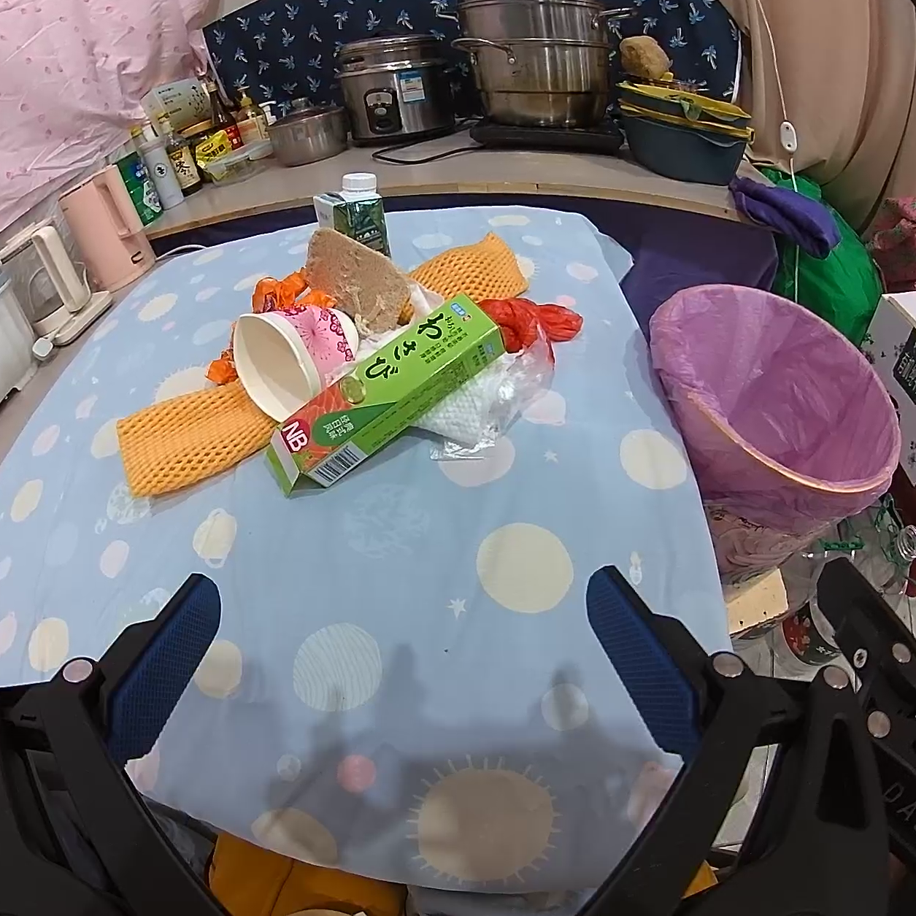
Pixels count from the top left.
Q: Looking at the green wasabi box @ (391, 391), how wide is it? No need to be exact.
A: 5 cm
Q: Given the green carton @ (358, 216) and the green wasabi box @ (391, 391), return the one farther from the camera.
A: The green carton
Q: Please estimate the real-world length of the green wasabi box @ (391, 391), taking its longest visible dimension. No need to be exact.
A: 17 cm
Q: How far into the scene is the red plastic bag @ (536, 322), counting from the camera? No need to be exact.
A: 30 cm
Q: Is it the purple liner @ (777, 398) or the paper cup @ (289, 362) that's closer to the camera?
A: The paper cup
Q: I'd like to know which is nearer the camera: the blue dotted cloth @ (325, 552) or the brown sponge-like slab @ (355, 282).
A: The blue dotted cloth
